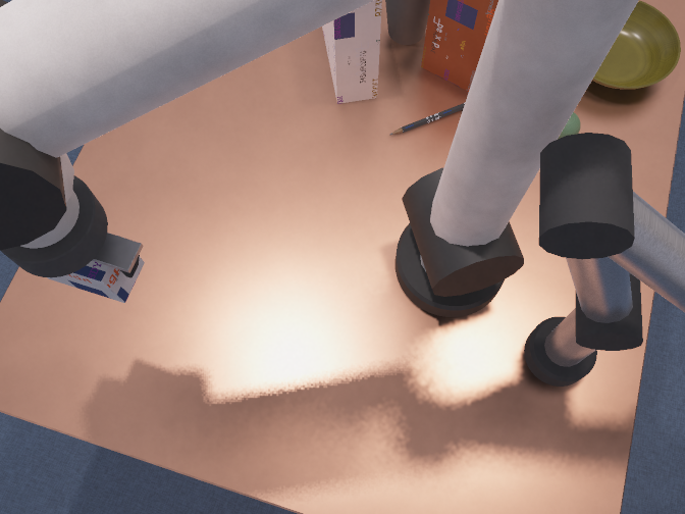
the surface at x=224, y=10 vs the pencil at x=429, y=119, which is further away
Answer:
That's the pencil at x=429, y=119.
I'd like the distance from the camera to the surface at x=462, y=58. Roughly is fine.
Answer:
Approximately 35 inches.
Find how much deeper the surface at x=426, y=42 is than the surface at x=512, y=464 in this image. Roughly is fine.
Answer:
Close to 6 inches.
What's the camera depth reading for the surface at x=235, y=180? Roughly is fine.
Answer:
Looks like 35 inches.
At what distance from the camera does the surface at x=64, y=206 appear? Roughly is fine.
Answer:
About 15 inches from the camera.
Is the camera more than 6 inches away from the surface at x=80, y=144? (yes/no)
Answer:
yes
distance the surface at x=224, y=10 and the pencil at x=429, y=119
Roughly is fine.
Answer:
Roughly 25 inches.
